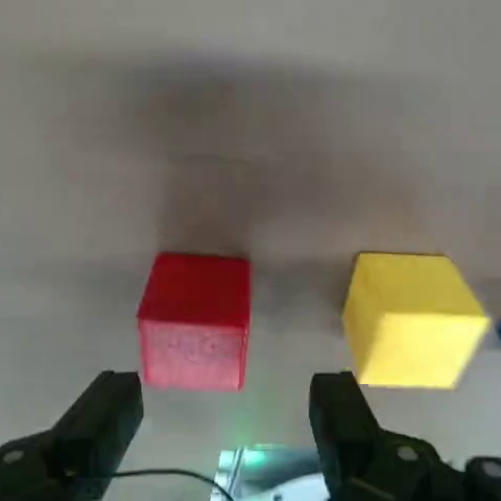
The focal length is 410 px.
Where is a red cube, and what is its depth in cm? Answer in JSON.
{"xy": [194, 307], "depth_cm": 17.7}
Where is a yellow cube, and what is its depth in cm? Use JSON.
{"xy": [414, 320], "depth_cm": 17.3}
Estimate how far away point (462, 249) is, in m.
0.212
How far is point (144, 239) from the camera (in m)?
0.205
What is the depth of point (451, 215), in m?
0.201
